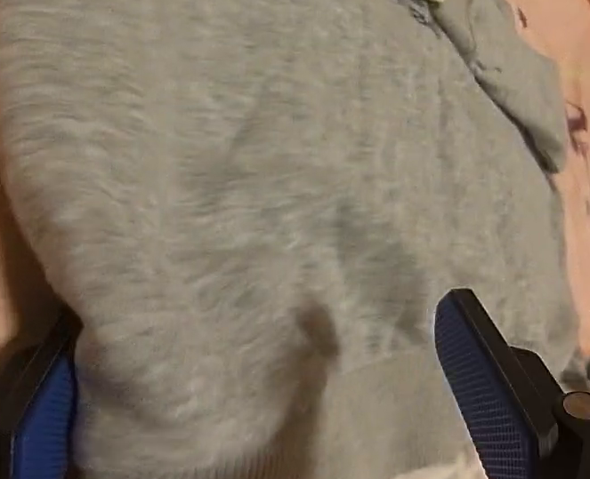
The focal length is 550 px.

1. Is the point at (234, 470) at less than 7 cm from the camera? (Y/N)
N.
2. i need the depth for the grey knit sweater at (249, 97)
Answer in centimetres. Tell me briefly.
Looks like 15.4 cm.
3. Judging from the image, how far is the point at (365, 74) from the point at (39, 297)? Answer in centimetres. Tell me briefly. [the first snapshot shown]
About 15.7 cm apart.
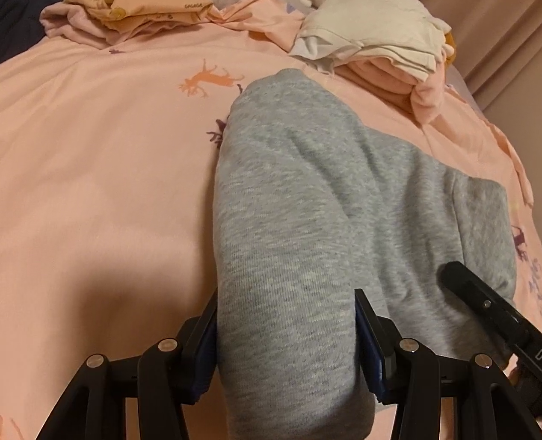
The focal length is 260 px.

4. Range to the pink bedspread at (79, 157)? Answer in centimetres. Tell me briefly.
I'd say 14.9 cm.
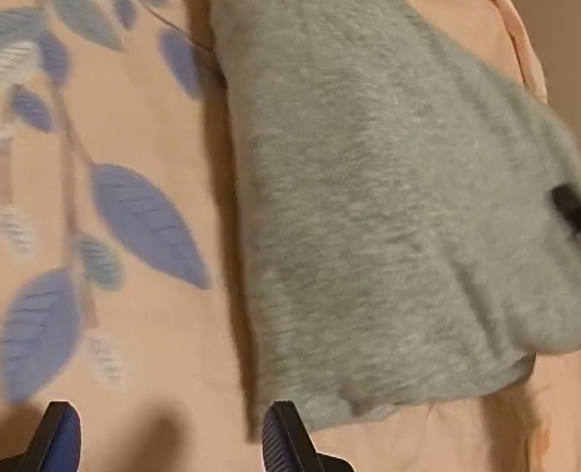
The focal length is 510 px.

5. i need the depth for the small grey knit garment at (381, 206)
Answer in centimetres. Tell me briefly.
Around 19.0 cm.
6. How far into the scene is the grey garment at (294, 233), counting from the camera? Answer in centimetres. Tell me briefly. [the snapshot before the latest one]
It's 10.5 cm away.
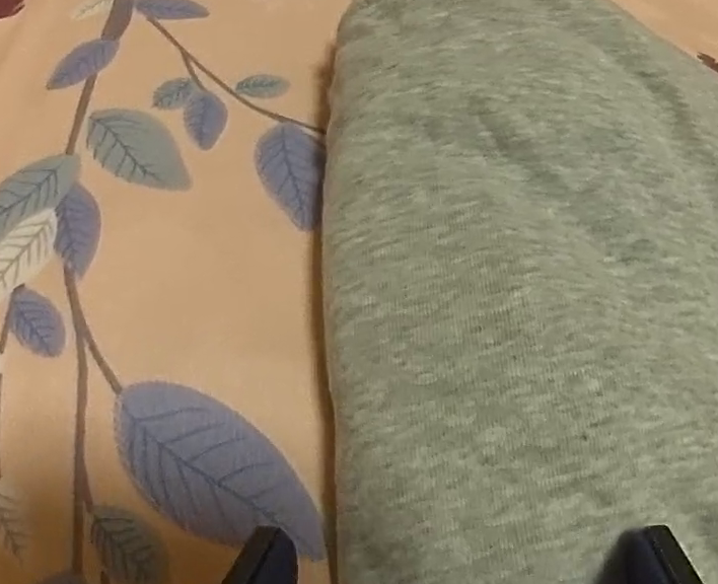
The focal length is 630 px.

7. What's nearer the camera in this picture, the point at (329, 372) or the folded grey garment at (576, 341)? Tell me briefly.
The folded grey garment at (576, 341) is nearer.
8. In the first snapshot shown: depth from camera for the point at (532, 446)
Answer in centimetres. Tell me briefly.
Roughly 7.3 cm from the viewpoint.
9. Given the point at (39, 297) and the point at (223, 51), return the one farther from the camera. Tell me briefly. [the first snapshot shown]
The point at (223, 51), by depth.
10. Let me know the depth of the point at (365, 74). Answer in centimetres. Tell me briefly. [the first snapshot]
The camera is 21.3 cm from the point at (365, 74).
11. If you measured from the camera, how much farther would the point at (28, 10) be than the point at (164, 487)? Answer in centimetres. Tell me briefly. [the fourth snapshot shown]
Around 8.1 cm deeper.
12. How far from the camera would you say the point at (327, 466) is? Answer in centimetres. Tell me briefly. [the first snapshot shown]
13.4 cm or so.
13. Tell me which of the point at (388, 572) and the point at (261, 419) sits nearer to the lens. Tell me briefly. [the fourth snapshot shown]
I'd say the point at (388, 572).
